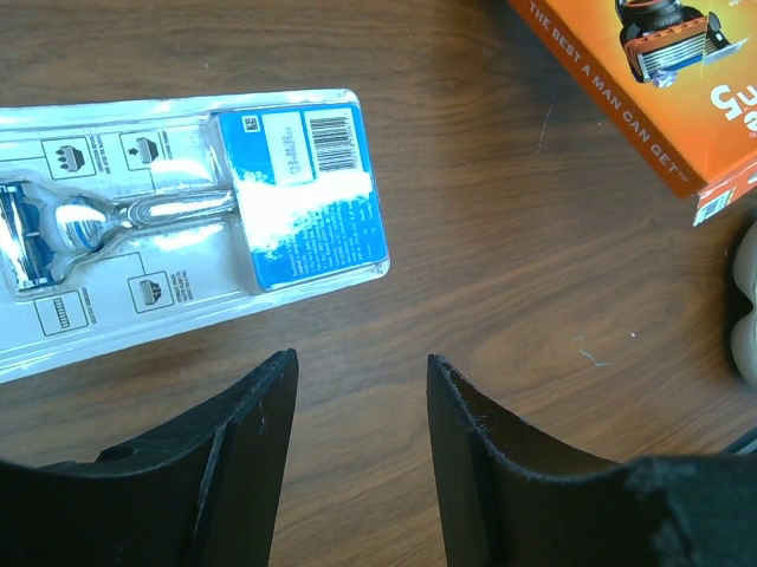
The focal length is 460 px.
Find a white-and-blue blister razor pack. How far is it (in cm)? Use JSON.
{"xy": [159, 219], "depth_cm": 19.1}
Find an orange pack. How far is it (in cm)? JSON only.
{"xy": [668, 65], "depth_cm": 22.4}
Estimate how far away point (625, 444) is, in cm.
39.4
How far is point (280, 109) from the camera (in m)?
0.211
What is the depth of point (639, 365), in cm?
39.6
